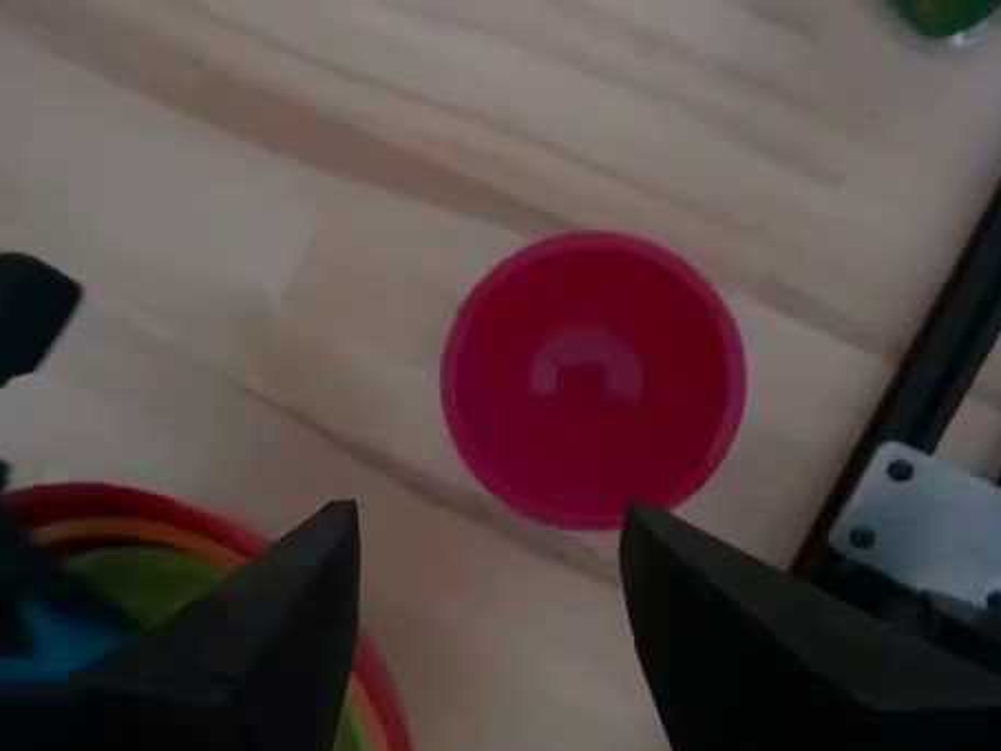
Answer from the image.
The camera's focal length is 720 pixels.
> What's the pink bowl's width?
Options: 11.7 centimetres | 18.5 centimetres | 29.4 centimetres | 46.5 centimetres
11.7 centimetres
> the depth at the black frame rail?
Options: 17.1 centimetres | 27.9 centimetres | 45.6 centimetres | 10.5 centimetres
27.9 centimetres
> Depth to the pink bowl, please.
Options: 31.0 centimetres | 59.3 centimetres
31.0 centimetres
